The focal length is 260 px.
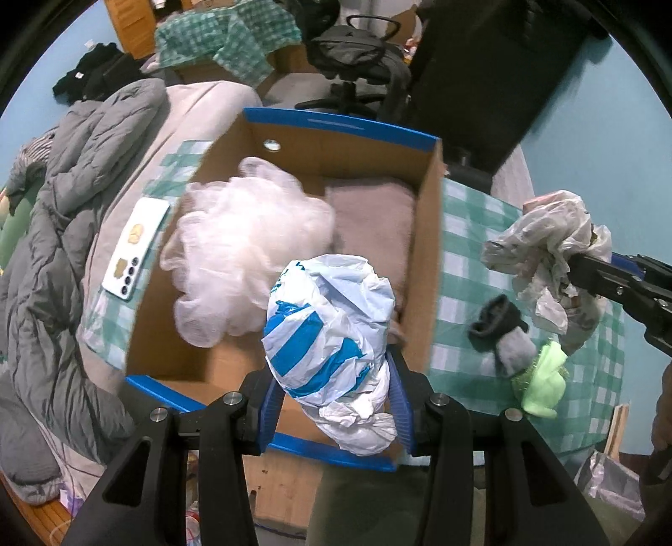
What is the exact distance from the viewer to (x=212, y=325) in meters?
0.167

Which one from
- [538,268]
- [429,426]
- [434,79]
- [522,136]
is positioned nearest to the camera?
[429,426]

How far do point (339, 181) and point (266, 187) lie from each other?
5.67 inches

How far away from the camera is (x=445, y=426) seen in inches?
2.47

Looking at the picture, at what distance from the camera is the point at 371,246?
261mm

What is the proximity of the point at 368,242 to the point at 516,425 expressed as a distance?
0.228 metres

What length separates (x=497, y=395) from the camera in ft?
0.845

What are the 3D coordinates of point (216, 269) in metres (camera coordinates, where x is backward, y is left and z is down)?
(-0.166, 0.081, -0.010)

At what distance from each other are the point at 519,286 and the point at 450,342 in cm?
16.9

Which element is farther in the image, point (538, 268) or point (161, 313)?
point (161, 313)

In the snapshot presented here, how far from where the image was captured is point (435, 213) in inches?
8.29

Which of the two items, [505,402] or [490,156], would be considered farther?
[490,156]

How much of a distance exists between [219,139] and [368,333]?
0.251 meters

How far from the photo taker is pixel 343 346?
0.085 meters

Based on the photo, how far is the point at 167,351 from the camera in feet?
0.673

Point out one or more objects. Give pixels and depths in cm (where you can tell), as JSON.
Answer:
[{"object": "checked cloth", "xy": [466, 261], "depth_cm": 30.8}, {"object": "white mesh puff", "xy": [248, 248]}, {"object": "blue-striped plastic bag", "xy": [332, 328], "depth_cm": 8.4}, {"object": "folded pinkish towel", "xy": [370, 219], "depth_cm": 27.9}]

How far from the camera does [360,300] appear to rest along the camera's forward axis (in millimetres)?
98

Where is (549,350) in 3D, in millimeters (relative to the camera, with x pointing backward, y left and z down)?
(-251, -293, 92)
